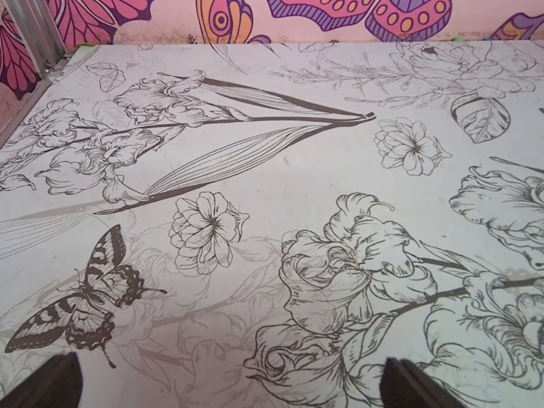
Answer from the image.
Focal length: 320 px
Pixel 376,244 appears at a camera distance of 8.6 in.
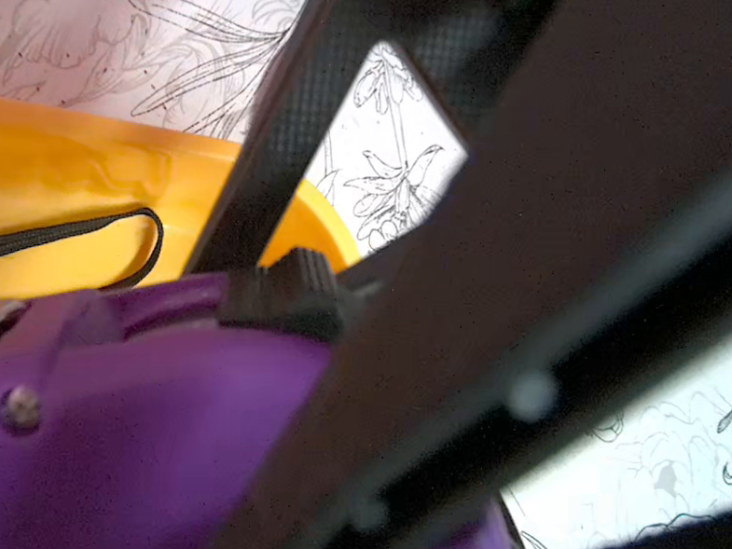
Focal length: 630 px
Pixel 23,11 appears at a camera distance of 7.7 in.
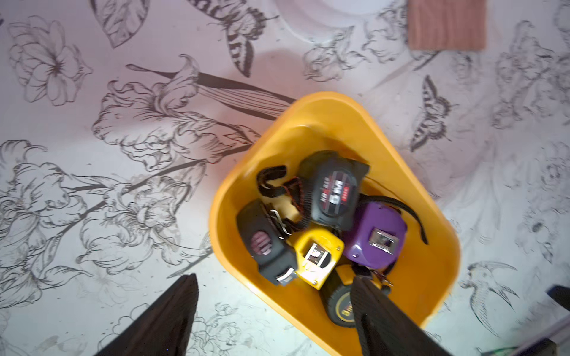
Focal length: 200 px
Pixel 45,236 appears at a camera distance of 6.9 in.
